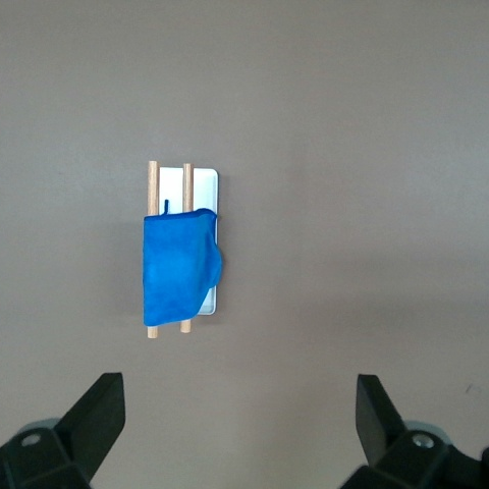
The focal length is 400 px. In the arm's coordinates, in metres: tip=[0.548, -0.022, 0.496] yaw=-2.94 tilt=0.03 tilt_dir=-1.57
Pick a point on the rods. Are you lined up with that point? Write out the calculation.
Rods: at (152, 182)
Where the gripper would land: (257, 269)
Error right in the image ≈ -0.137 m
Error up in the image ≈ 0.133 m
Image right, in the arm's axes = (cos(yaw), sin(yaw)) = (cos(-2.94), sin(-2.94)) = (-0.980, -0.200)
Image up, in the arm's axes = (-sin(yaw), cos(yaw)) = (0.200, -0.980)
Move = error right × image right + error up × image up = -0.137 × (-0.980, -0.200) + 0.133 × (0.200, -0.980) = (0.161, -0.103) m
Target = tip + move = (0.548, -0.022) + (0.161, -0.103) = (0.709, -0.125) m
Distance to move = √(0.161² + (-0.103)²) = 0.191 m
Lined up (within 0.02 m)? 0.191 ≥ 0.02, so no
